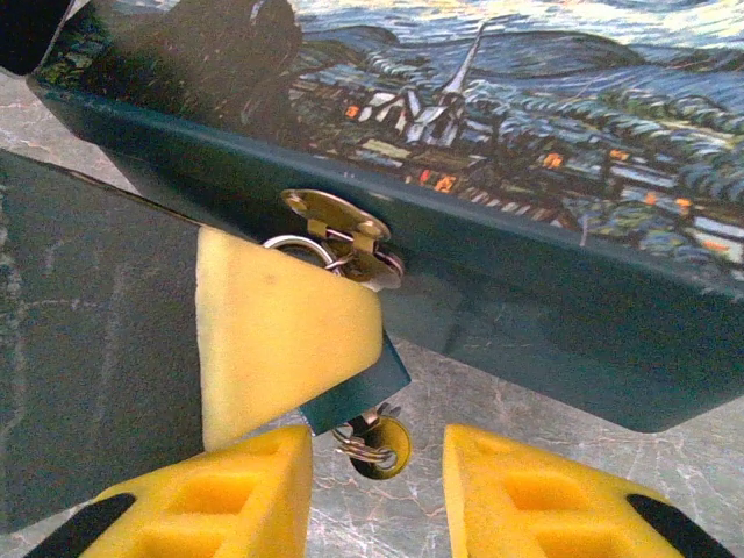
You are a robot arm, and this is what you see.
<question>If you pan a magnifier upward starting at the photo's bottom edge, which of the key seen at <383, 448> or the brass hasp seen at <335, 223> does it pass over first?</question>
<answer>the key</answer>
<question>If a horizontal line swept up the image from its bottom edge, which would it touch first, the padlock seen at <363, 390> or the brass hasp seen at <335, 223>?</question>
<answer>the padlock</answer>
